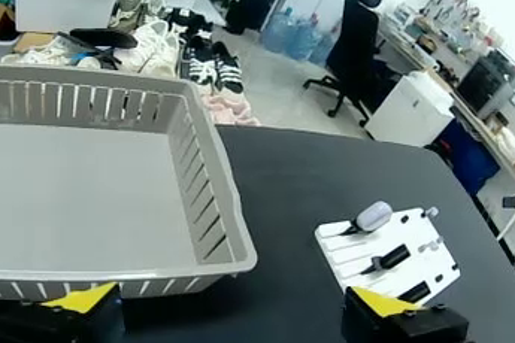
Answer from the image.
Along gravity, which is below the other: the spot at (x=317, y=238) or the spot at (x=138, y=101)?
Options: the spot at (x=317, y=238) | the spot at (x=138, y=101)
the spot at (x=317, y=238)

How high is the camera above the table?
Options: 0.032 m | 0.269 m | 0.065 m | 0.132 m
0.269 m

